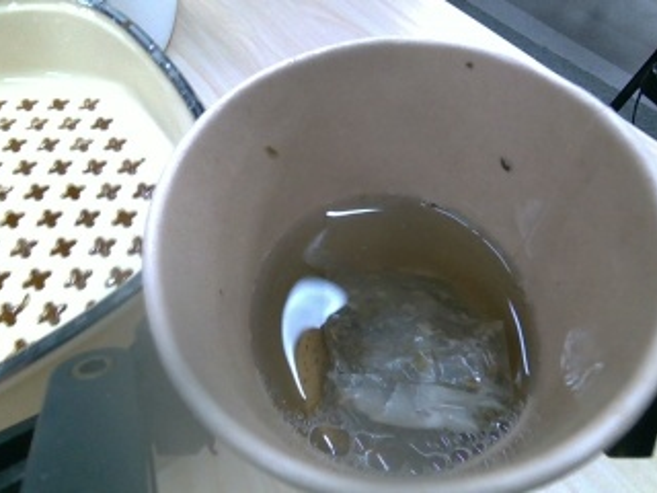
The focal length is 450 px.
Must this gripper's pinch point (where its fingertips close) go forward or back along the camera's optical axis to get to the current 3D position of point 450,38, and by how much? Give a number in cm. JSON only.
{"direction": "forward", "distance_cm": 25.3}

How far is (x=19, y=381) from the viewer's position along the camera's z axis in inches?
3.46

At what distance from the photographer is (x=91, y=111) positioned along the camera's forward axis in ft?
0.54

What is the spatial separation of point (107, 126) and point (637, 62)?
173.0 centimetres

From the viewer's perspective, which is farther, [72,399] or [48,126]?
[48,126]

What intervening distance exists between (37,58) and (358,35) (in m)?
0.26

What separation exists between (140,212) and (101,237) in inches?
0.52

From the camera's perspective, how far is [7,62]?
0.541 ft

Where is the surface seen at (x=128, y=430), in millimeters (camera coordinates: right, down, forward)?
(-24, 22, 55)

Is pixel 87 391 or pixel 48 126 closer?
pixel 87 391

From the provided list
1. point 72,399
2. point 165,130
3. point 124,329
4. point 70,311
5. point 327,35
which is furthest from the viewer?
point 327,35

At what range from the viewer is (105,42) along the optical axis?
15.6 cm

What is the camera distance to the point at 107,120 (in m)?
0.16

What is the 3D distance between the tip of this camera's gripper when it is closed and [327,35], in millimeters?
308

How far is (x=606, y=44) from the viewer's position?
145.3 centimetres

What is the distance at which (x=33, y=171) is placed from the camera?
148mm

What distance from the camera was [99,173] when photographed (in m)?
0.15

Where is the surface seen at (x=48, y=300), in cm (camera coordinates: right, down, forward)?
(-7.6, 1.5, 12.3)

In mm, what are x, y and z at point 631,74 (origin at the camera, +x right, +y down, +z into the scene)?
(957, -541, 1363)

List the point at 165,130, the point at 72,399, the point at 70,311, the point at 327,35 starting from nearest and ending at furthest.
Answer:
the point at 72,399 → the point at 70,311 → the point at 165,130 → the point at 327,35

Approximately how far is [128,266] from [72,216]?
2.7 cm

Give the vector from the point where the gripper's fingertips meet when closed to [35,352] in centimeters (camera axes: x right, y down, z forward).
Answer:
(-7.0, 1.4, -2.4)

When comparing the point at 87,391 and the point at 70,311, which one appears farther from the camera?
the point at 70,311

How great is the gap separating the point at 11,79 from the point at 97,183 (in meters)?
0.06

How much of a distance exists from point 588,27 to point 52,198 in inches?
72.40

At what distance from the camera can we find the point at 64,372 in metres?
0.06
